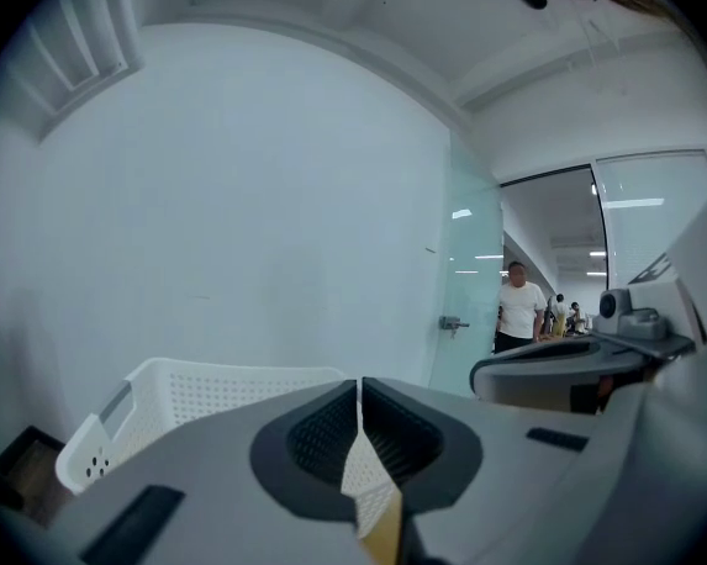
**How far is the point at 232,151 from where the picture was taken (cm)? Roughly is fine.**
56

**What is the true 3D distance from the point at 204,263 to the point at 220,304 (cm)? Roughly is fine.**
15

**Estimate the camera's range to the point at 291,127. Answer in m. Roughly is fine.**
0.66

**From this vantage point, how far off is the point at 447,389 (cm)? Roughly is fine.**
105

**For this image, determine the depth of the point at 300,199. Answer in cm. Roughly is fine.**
70

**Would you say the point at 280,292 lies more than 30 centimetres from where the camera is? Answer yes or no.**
yes

